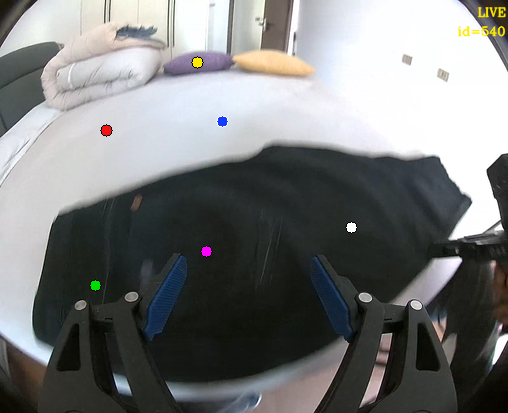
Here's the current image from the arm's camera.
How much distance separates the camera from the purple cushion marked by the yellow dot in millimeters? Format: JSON {"result_mm": 834}
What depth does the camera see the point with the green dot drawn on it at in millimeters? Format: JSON {"result_mm": 129}
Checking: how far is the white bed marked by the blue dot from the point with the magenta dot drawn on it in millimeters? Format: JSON {"result_mm": 374}
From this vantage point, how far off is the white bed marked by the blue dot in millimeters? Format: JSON {"result_mm": 447}
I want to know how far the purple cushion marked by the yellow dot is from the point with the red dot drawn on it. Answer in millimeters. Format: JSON {"result_mm": 719}
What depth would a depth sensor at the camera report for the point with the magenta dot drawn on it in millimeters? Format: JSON {"result_mm": 169}
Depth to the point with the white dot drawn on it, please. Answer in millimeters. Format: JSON {"result_mm": 192}
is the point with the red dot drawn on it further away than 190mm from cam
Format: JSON {"result": true}
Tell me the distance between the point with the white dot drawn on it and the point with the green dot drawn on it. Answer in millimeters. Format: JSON {"result_mm": 267}
